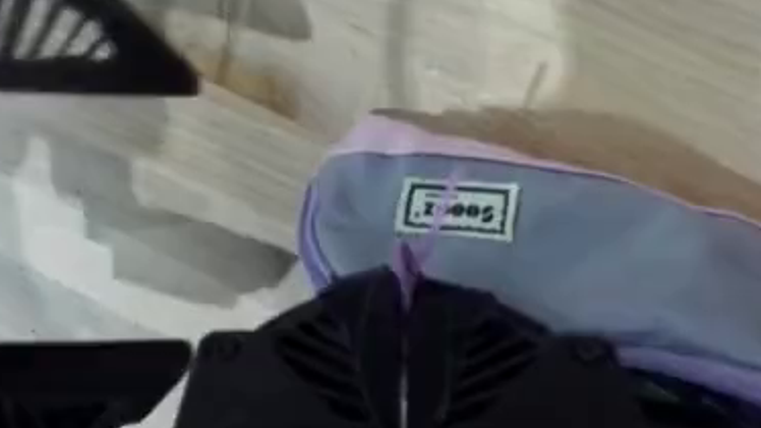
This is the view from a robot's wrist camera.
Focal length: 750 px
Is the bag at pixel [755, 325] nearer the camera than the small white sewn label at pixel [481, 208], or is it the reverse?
bag
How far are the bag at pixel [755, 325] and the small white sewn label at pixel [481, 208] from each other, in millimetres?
89
